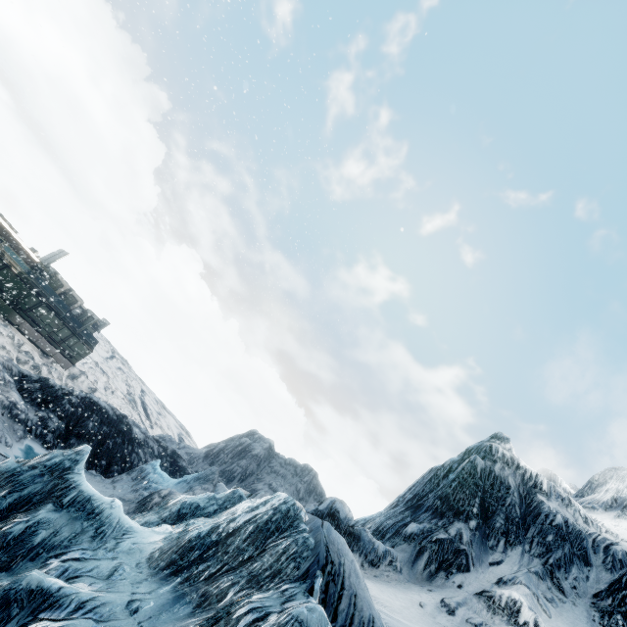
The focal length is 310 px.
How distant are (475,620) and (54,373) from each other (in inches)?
1203

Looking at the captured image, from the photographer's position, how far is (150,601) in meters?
3.88

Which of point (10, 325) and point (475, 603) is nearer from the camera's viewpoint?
point (475, 603)

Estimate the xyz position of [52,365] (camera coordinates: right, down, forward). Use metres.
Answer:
(-22.29, 4.47, 26.77)

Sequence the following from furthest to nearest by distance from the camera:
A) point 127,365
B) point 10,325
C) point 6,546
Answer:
1. point 127,365
2. point 10,325
3. point 6,546

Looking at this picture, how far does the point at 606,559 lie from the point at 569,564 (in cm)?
285

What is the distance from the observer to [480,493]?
18.4 meters

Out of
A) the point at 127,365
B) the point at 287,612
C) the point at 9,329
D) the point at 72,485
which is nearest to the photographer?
the point at 287,612

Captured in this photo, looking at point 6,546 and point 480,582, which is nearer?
point 6,546

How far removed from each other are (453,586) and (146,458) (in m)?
20.7

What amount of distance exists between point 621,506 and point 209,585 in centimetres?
2991

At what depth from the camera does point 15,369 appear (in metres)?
16.3

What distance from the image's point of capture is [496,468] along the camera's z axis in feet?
66.0

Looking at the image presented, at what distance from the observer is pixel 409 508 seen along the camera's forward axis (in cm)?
1895

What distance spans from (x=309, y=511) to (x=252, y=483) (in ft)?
72.4

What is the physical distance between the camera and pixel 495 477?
1934 cm

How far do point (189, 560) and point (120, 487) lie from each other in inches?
509

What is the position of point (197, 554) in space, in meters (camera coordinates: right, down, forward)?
(-1.69, 3.51, 4.56)

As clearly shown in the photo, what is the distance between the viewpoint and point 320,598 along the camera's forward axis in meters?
4.16

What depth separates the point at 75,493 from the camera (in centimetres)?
476

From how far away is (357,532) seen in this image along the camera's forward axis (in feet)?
48.4

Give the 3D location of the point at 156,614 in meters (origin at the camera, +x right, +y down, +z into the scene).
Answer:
(-1.87, 3.58, 3.73)

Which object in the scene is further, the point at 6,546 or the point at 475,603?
the point at 475,603
